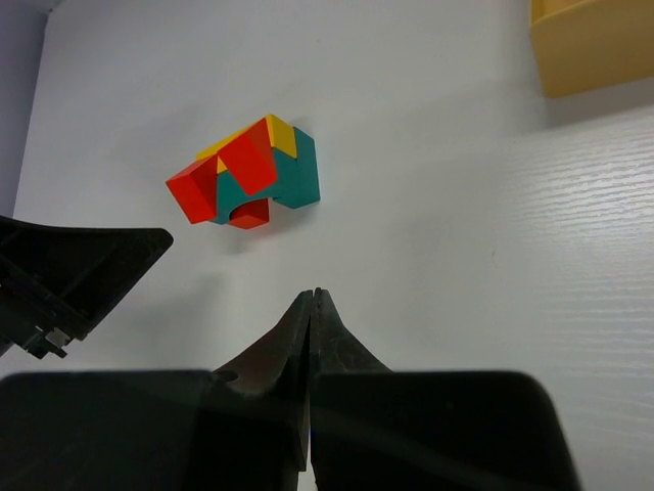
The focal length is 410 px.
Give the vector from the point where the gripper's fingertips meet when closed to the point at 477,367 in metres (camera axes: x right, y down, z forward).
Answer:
(0.085, 0.045, 0.066)

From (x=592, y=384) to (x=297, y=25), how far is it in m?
0.330

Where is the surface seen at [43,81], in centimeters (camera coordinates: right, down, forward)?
(-45.1, -26.4, 63.0)

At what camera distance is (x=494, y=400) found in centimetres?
3.2

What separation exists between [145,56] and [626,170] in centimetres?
49.0

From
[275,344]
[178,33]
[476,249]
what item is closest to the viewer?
[275,344]

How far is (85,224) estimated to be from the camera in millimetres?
475

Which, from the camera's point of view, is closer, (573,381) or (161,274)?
(573,381)

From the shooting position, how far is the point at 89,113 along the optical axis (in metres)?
0.521

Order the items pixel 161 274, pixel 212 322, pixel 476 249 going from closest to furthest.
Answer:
pixel 476 249 → pixel 212 322 → pixel 161 274

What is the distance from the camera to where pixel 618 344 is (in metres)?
0.184

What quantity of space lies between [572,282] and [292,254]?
0.178 m

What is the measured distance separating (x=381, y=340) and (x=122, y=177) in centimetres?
35.7

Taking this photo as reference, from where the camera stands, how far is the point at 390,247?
0.838ft

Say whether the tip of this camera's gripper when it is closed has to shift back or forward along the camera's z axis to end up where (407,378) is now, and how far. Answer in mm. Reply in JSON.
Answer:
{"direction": "back", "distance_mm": 116}

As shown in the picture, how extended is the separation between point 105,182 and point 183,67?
16.2 cm

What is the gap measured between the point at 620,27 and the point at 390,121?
13.2cm

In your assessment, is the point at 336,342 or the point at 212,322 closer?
the point at 336,342

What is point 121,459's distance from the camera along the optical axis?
2.9 centimetres

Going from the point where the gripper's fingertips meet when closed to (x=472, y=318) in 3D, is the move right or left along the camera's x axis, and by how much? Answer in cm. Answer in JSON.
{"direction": "right", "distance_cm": 8.4}

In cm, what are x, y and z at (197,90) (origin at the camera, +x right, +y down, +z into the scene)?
(-13.1, -15.7, 39.9)

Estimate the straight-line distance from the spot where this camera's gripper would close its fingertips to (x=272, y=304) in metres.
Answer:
0.155

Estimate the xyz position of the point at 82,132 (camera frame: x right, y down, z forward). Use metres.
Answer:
(-0.323, -0.152, 0.524)

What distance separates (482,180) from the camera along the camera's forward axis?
0.759ft

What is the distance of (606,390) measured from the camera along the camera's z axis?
0.183 meters

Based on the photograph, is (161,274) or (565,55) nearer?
(565,55)

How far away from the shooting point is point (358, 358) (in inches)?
3.35
